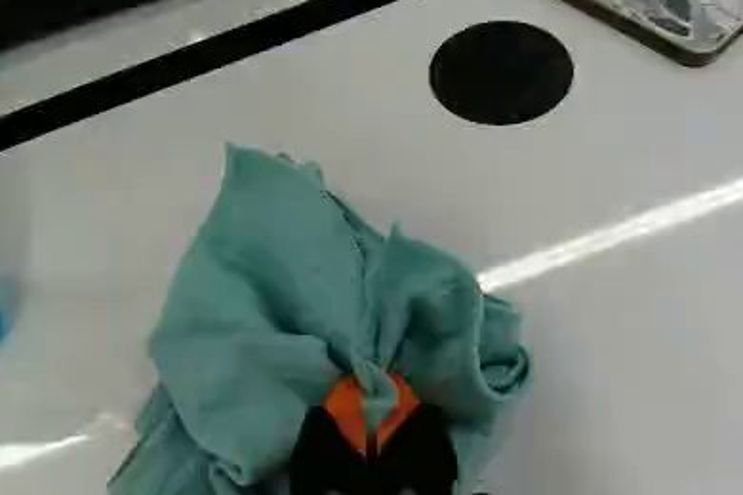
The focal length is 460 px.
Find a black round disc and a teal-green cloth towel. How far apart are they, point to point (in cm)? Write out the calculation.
Black round disc: at (500, 73), depth ~ 29.2 cm
Teal-green cloth towel: at (294, 297), depth ~ 15.1 cm
Gap in the image plane ~ 18.5 cm
Depth gap = 29.2 - 15.1 = 14.1 cm
Distance = sqrt(gap in the image plane**2 + depth gap**2) = sqrt(18.5**2 + 14.1**2) = 23.3 cm
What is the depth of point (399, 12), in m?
0.328
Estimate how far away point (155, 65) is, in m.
0.333
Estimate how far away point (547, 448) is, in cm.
20.8
